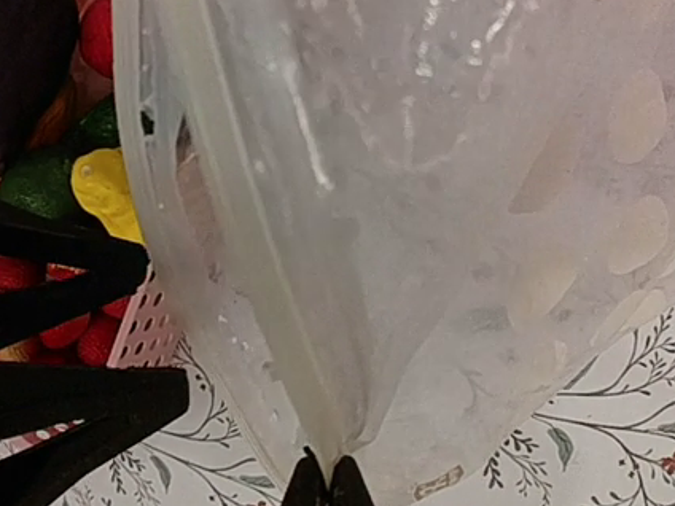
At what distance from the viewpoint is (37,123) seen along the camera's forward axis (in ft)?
0.964

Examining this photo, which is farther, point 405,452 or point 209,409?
point 209,409

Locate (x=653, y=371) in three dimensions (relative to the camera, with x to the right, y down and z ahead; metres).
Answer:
(0.176, 0.070, 0.266)

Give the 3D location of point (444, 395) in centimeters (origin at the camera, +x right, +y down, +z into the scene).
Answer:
(5.9, 7.8, 28.8)

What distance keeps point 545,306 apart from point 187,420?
22.5 cm

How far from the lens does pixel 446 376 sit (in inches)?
11.33

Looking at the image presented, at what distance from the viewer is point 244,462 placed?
31.7cm

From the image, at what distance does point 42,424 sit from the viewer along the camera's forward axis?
3.97 inches

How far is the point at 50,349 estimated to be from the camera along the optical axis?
28.5 cm

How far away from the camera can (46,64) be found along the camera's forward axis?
275mm

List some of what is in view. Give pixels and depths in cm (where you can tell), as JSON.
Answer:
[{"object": "dark purple eggplant", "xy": [11, 59], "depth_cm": 25.7}, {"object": "zipper strip", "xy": [234, 194]}]

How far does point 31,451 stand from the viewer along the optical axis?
11.6cm

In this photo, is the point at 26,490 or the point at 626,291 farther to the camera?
the point at 626,291

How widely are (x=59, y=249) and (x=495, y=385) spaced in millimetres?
232

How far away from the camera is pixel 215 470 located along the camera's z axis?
322 mm

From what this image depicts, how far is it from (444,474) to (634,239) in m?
0.166

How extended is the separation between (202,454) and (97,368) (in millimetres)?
239

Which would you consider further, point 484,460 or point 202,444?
point 202,444
